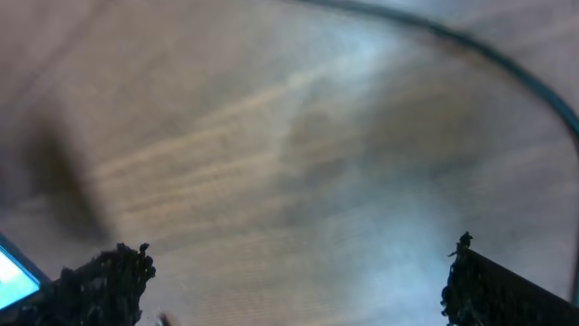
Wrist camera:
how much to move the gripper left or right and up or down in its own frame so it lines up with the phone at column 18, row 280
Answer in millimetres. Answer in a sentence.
The in-plane displacement from the gripper axis to the phone at column 18, row 280 amounts to 185 millimetres left and 93 millimetres down.
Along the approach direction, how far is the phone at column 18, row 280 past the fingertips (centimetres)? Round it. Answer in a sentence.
The remaining forward travel before the fingers are even with the phone at column 18, row 280 is 8 centimetres.
